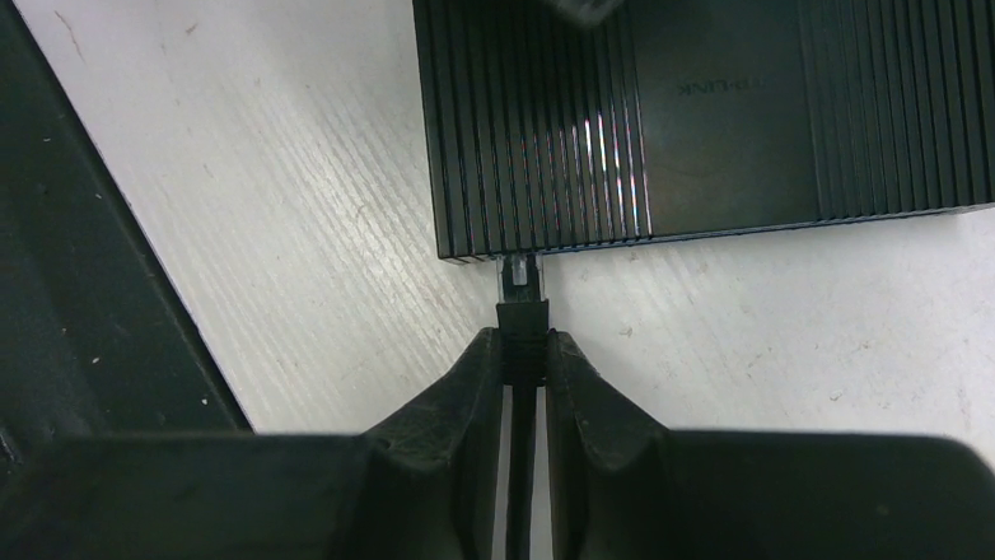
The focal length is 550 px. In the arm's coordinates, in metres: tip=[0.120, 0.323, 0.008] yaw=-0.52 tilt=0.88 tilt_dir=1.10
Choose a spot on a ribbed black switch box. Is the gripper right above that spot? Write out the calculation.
Ribbed black switch box: pixel (780, 98)
Spot straight below the gripper: (524, 343)
Offset right in the picture ≈ 0.061 m
Offset up in the picture ≈ 0.059 m
Picture right, in the arm's axes = (cos(yaw), sin(yaw)) = (cos(-0.52), sin(-0.52)) = (0.868, -0.497)
Picture up, in the arm's axes = (-sin(yaw), cos(yaw)) = (0.497, 0.868)
Move = offset right × picture right + offset up × picture up = 0.061 × (0.868, -0.497) + 0.059 × (0.497, 0.868) = (0.082, 0.021) m
Target = tip + move = (0.120, 0.323) + (0.082, 0.021) = (0.202, 0.344) m
Length of the move = √(0.082² + 0.021²) = 0.085 m
Lined up (within 0.02 m)? 0.085 ≥ 0.02, so no
